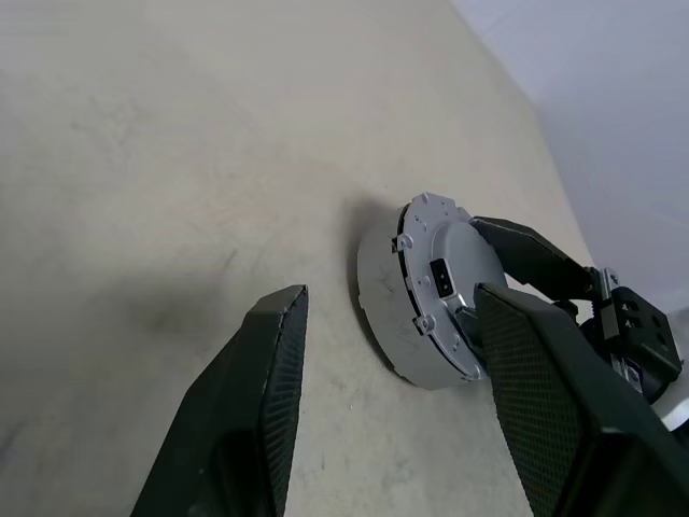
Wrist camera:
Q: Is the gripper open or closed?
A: It is open.
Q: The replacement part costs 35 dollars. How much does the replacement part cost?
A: The replacement part costs 35 dollars.
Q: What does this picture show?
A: Two black textured gripper fingers reach over a pale, scuffed surface towards a round grey metal device with black linked parts attached to it.
Q: Depth check: which is nearer the camera, the surface at (137, 108) or the point near (377, 291)?
A: the surface at (137, 108)
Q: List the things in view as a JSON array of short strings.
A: ["round grey metal device", "black arm or bracket attached to the device", "two black gripper fingers", "pale scuffed surface", "white area at the upper right"]
